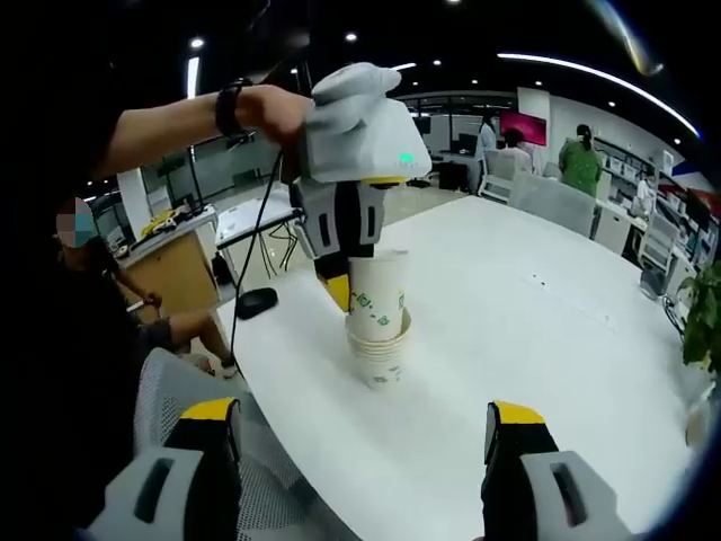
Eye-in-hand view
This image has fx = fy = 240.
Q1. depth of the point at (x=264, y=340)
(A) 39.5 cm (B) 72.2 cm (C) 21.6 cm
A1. (A) 39.5 cm

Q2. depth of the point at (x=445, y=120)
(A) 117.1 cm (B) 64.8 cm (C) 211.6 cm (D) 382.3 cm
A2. (D) 382.3 cm

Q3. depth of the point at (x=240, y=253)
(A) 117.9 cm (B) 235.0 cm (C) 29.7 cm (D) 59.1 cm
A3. (B) 235.0 cm

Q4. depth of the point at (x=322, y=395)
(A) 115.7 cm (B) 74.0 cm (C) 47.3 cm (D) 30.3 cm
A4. (D) 30.3 cm

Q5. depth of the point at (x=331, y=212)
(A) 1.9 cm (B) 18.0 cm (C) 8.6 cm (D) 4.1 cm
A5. (B) 18.0 cm

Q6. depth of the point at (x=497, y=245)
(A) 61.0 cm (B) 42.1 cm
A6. (A) 61.0 cm

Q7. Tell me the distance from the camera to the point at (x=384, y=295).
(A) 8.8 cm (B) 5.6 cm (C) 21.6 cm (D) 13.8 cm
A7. (C) 21.6 cm

